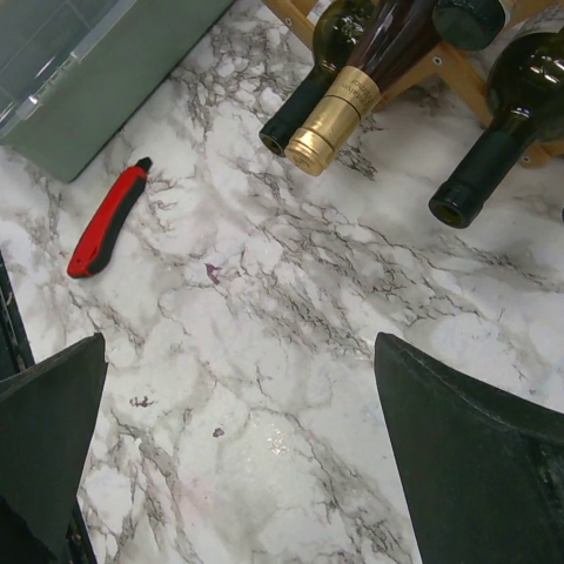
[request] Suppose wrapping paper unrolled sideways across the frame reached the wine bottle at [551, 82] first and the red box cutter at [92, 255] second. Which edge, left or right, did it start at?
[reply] right
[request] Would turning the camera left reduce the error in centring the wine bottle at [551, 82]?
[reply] no
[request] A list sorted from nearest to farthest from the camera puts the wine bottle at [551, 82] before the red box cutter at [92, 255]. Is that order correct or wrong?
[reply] correct
